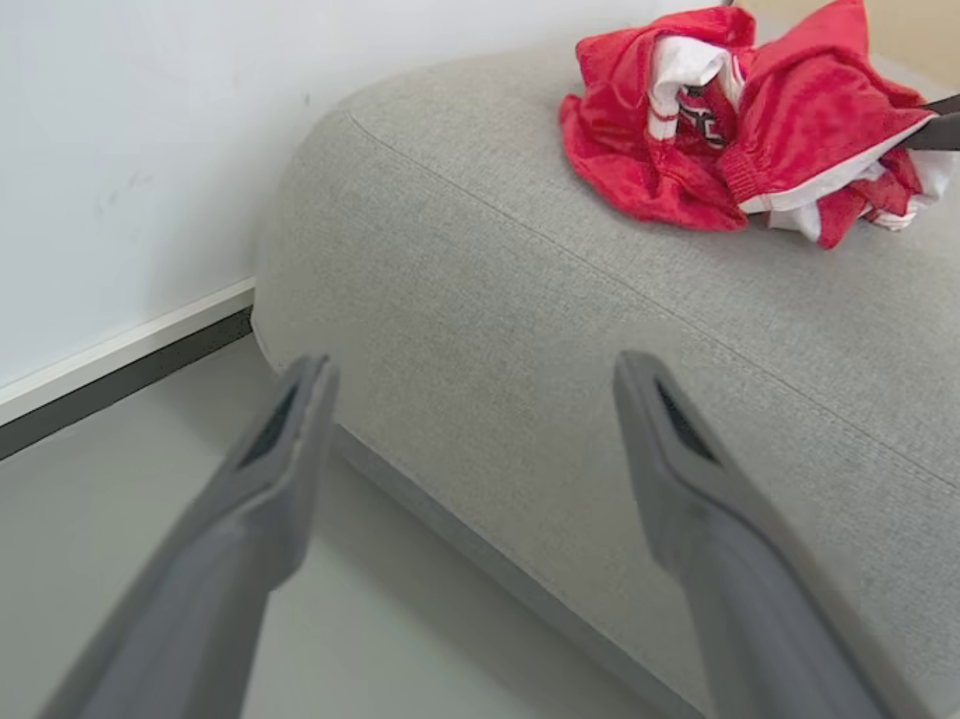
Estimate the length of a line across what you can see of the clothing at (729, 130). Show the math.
Actual size ~ 20.9 cm
Opposite edges: (564, 142), (930, 116)
Apparent size = sqrt((930 - 564)**2 + (142 - 116)**2) = 367 px
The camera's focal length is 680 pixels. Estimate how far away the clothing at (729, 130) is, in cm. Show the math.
Distance = focal length * actual size / apparent size = 680 * 20.9 / 367 = 38.7 cm
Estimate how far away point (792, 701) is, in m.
0.057
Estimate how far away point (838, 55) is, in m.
0.373
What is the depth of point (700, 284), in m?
0.395
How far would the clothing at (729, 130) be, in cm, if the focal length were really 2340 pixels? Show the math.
Distance = focal length * actual size / apparent size = 2340 * 20.9 / 367 = 133.3 cm
